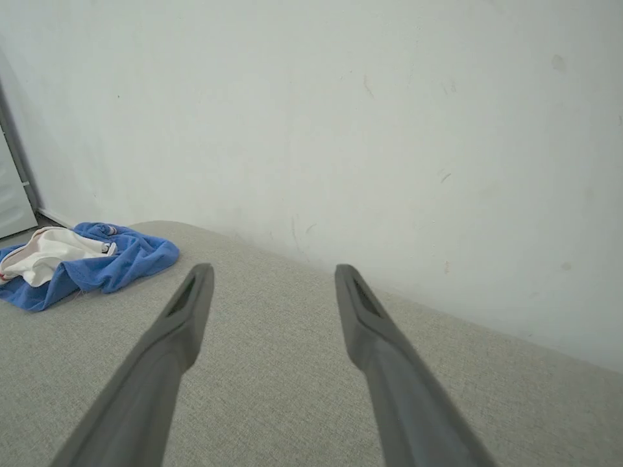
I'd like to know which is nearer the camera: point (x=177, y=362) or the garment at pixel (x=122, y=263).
Point (x=177, y=362)
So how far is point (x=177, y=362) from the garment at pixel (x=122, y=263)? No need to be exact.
357 millimeters
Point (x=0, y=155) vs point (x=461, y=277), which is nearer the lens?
Point (x=461, y=277)
